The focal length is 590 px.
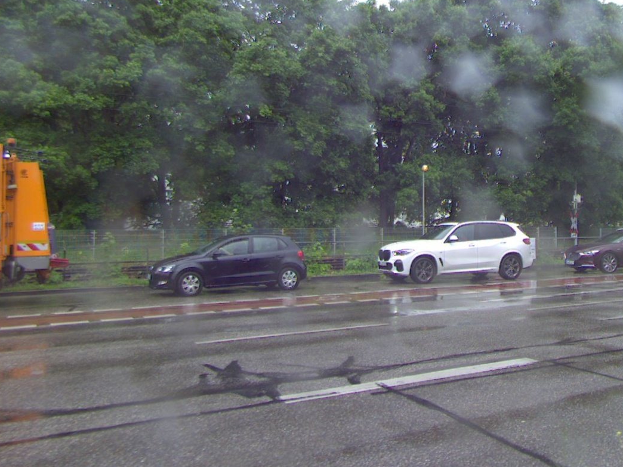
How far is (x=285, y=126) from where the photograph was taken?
96.5 feet

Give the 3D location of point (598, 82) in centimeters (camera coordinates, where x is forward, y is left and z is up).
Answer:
(3233, -1680, 853)

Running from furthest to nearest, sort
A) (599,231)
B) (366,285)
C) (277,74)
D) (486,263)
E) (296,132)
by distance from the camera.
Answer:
(599,231), (277,74), (296,132), (366,285), (486,263)

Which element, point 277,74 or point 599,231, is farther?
point 599,231

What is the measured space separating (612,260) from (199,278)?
13400mm

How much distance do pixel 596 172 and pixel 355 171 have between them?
52.0ft

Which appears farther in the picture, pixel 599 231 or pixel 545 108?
pixel 599 231

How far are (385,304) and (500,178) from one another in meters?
20.6

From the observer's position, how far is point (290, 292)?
15.4 meters

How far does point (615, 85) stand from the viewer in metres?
34.0

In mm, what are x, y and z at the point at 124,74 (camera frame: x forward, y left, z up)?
(26562, 8078, 6712)

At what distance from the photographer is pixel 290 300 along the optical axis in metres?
15.5

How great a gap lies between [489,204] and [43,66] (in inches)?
984

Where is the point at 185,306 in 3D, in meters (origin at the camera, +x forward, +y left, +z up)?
(14.44, 2.90, -1.63)

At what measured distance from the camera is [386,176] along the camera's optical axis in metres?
35.5

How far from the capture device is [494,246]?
17.2 metres

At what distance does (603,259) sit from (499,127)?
17.7 m

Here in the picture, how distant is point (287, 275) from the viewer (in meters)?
15.5

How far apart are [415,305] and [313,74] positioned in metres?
16.7

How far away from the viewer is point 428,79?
113ft

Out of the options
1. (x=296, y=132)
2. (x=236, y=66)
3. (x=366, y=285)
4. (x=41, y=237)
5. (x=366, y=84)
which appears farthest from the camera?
(x=366, y=84)

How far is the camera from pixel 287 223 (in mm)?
30717
